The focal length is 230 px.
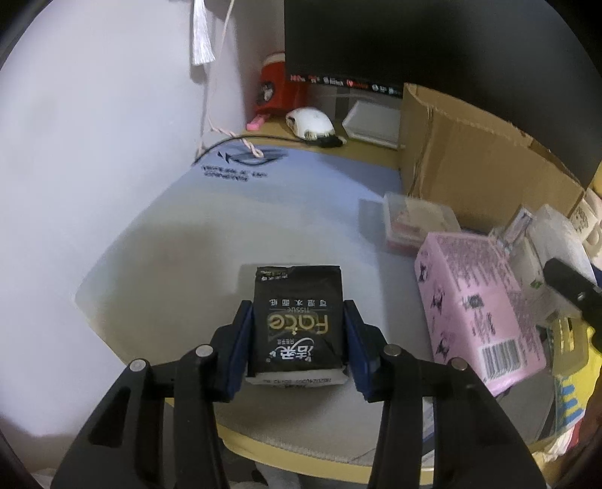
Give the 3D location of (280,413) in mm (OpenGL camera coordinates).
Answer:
(-9, -85, -96)

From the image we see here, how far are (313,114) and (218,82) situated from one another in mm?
168

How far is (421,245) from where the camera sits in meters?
0.153

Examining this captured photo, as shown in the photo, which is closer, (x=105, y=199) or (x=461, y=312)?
(x=461, y=312)

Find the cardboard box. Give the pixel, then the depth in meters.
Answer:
(482,162), 0.137 meters

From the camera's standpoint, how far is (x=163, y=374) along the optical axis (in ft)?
0.214

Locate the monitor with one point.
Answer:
(433,41)

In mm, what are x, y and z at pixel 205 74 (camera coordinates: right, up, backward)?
(-140, 263, -260)

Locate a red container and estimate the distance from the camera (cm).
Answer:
(277,88), 36.3 cm

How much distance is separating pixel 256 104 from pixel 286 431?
20.78 inches

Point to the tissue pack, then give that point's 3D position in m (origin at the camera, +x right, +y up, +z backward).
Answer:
(297,324), at (0.000, -0.036, -0.105)

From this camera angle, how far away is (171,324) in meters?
0.127

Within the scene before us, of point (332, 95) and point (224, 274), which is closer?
point (224, 274)

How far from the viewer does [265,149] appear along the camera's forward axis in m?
0.297

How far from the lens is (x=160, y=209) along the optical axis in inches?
8.14

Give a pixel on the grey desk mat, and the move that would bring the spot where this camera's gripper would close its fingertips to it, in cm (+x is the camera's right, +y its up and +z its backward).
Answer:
(188, 241), offset (-9.0, 4.0, -4.7)

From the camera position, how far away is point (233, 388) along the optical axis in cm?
6.8

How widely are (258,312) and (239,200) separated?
13.6 cm

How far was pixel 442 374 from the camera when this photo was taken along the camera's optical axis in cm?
6.3

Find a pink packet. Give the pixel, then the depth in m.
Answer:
(478,305), 0.092 m

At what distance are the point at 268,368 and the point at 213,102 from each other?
1.231 ft

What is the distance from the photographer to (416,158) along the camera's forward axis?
17.6 centimetres

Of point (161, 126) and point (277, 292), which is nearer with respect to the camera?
point (277, 292)
